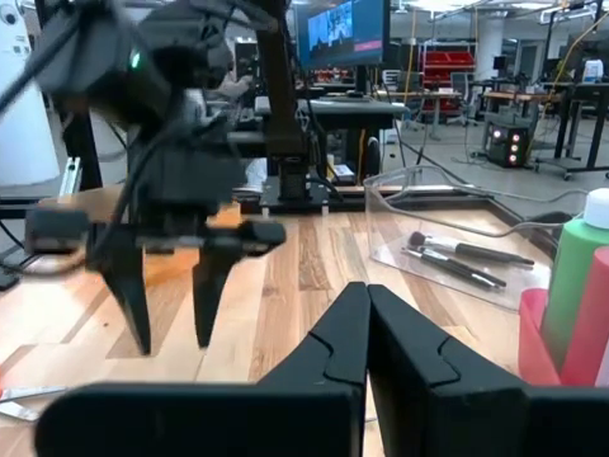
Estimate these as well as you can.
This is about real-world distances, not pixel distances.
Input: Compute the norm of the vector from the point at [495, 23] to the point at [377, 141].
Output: 12.6 ft
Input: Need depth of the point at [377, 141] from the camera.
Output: 4.7 ft
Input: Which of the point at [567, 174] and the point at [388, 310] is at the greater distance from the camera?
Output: The point at [567, 174]
